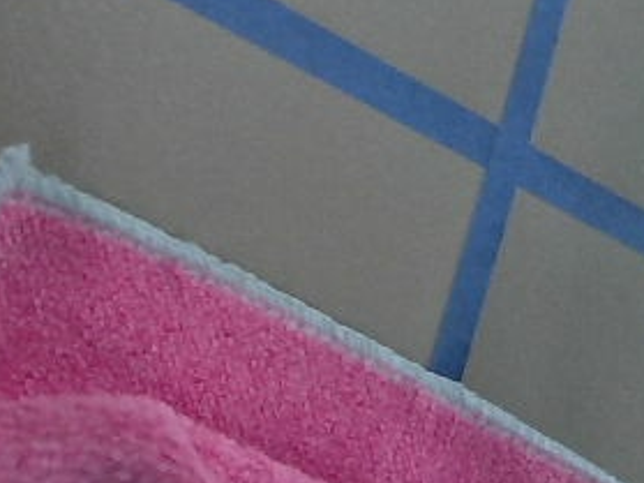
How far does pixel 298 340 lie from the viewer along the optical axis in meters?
0.21

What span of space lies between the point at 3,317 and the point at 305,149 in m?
0.07

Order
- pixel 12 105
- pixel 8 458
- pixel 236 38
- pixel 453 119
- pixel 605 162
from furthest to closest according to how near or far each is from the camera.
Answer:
1. pixel 605 162
2. pixel 453 119
3. pixel 236 38
4. pixel 12 105
5. pixel 8 458

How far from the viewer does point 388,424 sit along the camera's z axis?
226mm

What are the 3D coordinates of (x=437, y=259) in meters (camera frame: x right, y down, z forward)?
(0.024, 0.004, 0.236)

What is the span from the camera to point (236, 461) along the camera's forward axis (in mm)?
193

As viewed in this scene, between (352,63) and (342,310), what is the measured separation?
0.164 ft

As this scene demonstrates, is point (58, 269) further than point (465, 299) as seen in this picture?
No

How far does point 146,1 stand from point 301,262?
0.197 feet

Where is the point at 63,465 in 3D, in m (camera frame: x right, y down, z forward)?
(-0.038, 0.033, 0.158)

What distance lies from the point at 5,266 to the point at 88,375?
0.03 metres

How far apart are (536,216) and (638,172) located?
0.116 feet

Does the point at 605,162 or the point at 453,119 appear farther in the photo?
the point at 605,162

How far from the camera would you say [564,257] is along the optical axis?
25.8 cm

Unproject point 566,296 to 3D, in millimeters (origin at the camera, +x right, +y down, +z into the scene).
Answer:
(55, 12, 259)

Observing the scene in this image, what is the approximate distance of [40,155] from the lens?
7.14 inches

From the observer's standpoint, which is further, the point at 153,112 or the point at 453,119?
the point at 453,119

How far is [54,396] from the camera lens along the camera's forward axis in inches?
7.23

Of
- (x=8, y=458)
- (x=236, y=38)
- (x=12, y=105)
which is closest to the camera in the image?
(x=8, y=458)

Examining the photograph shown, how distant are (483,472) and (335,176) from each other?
0.238 ft

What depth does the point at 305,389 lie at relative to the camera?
8.43 inches

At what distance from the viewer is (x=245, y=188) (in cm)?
20.6

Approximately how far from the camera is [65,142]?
184 millimetres
